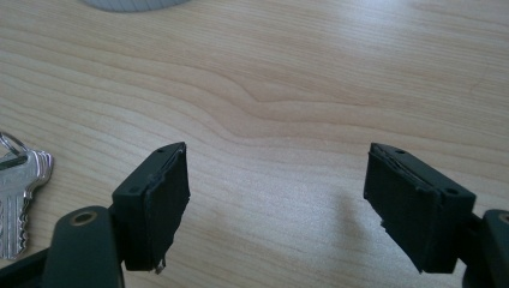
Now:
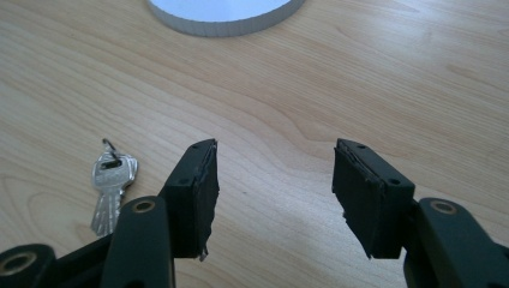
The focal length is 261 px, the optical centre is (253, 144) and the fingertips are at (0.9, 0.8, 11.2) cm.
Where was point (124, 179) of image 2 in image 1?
[29, 178]
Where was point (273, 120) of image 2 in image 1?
[216, 87]
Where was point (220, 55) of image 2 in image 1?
[153, 28]
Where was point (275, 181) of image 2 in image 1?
[224, 155]
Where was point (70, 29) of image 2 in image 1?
out of view
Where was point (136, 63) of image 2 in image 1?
[55, 49]
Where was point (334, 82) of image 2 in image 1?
[285, 37]
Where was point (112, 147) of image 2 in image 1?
[18, 143]
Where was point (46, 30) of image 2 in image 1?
out of view
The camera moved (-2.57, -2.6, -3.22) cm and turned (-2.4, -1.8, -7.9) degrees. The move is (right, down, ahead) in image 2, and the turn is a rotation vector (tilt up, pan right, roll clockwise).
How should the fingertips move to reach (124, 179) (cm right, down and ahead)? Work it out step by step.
Match in image 1: (29, 178)
Lens distortion: small
With the camera's turn undone = (29, 178) rotated by (2.4, 1.8, 7.9) degrees = (42, 137)
Shift in x = 42 - 124 = -82 px
Pixels from centre = 42 - 253 = -211 px
Depth = (focal length * move right - pixels from centre * move ahead) / shift = (261 * (-2.57) - (-211) * (-3.22)) / (-82) = (-670.77 - 679.42) / (-82) = -1350.19 / (-82) = 16.5 cm
Right of the camera = (x - centre x) * depth / focal length = (124 - 253) * 16.5 / 261 = -8.2 cm
Down from the camera = (y - centre y) * depth / focal length = (179 - 144) * 16.5 / 261 = 2.2 cm
Offset = (right, down, depth) - fingertips = (-8.2, 2.2, 16.5) - (0.9, 0.8, 11.2) = (-9.1, 1.4, 5.3) cm
Is that point where the fingertips would close? no
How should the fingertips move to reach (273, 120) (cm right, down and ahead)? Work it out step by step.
Match in image 1: (216, 87)
Lens distortion: small
With the camera's turn undone = (216, 87) rotated by (2.4, 1.8, 7.9) degrees = (233, 72)
Shift in y = 72 - 120 = -48 px
Pixels from centre = 72 - 144 = -72 px
Depth = (focal length * move down - pixels from centre * move ahead) / shift = (261 * (-2.6) - (-72) * (-3.22)) / (-48) = (-678.6 - 231.84) / (-48) = -910.44 / (-48) = 19.0 cm
Right of the camera = (x - centre x) * depth / focal length = (273 - 253) * 19.0 / 261 = 1.5 cm
Down from the camera = (y - centre y) * depth / focal length = (120 - 144) * 19.0 / 261 = -1.7 cm
Offset = (right, down, depth) - fingertips = (1.5, -1.7, 19.0) - (0.9, 0.8, 11.2) = (0.6, -2.5, 7.8) cm
Is that point where the fingertips would close? no
